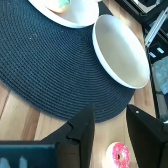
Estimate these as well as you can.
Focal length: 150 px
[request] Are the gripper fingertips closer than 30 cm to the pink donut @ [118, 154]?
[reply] Yes.
